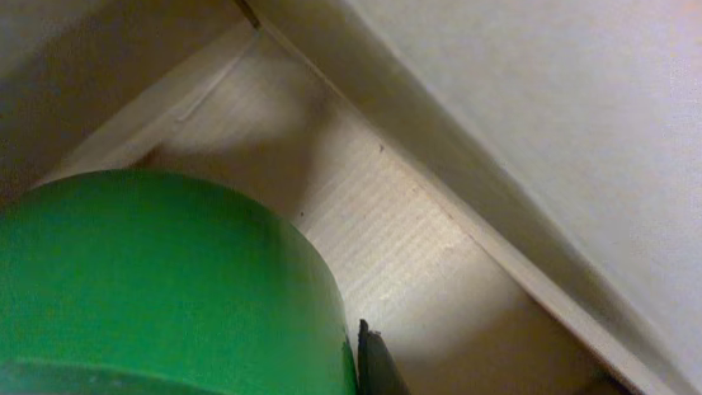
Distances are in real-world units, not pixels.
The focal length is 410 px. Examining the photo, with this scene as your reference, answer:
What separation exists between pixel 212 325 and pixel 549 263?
0.454 ft

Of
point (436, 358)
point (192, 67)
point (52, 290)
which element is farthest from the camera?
point (436, 358)

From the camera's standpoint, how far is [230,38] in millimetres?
139

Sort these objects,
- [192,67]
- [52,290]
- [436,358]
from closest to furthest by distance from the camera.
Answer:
[52,290], [192,67], [436,358]

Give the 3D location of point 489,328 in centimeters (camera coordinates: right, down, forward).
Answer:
(5.4, 5.1, 16.2)

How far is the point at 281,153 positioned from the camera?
147mm

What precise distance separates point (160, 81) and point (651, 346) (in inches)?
8.36

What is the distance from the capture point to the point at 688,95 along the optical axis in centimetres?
14.9

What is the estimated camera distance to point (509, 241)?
0.156m

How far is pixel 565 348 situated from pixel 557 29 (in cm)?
12.1

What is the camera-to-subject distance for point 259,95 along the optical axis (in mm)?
143

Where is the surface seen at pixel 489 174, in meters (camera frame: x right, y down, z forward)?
(0.050, -0.008, 0.151)

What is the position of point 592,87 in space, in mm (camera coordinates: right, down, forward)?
(85, -39, 147)

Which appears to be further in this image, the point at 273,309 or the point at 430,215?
the point at 430,215

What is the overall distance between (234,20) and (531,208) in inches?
4.92

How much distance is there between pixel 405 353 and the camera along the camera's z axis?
16.2 centimetres

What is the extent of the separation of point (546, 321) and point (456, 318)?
1.42 inches

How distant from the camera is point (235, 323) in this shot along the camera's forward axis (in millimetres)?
60

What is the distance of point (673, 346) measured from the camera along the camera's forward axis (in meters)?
0.166

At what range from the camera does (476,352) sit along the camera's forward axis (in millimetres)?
163

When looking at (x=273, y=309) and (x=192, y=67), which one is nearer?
(x=273, y=309)

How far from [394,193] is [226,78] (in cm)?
7.1

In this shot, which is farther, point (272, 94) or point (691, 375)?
point (691, 375)
